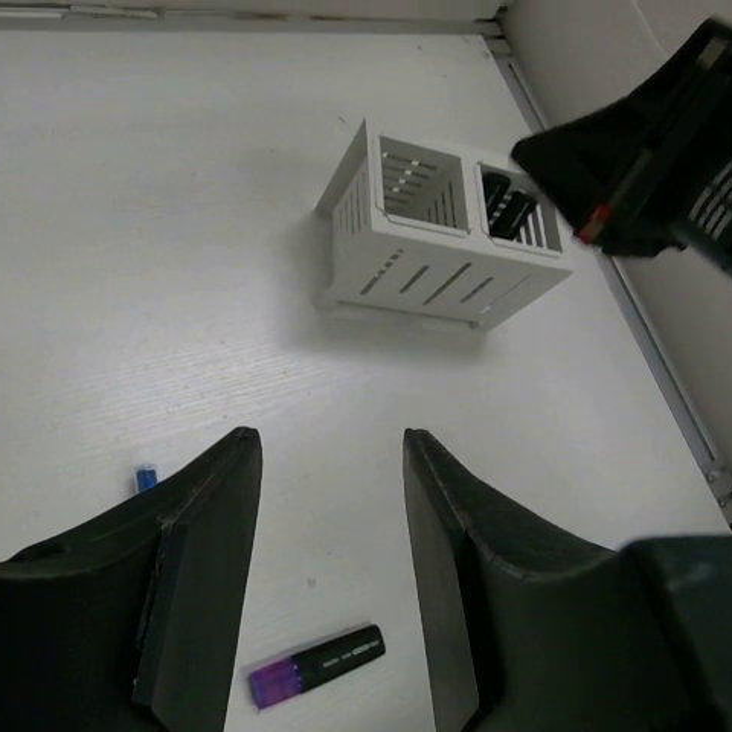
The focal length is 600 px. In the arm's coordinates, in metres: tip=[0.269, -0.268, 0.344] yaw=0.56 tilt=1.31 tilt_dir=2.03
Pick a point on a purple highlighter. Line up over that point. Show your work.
Purple highlighter: at (296, 674)
Going straight down, the gripper lands at: (176, 563)
Offset right in the picture: about 0.089 m
Offset up in the picture: about -0.074 m
Picture right, in the arm's axes = (cos(yaw), sin(yaw)) = (cos(0.56), sin(0.56)) = (0.847, 0.531)
Picture up, in the arm's axes = (-sin(yaw), cos(yaw)) = (-0.531, 0.847)
Move = offset right * picture right + offset up * picture up = 0.089 * (0.847, 0.531) + (-0.074) * (-0.531, 0.847) = (0.115, -0.015) m
Goal = tip + move = (0.269, -0.268) + (0.115, -0.015) = (0.384, -0.283) m
Distance to move = sqrt(0.115^2 + (-0.015)^2) = 0.116 m
Lined up before the move (within 0.02 m)? 0.116 >= 0.02, so no
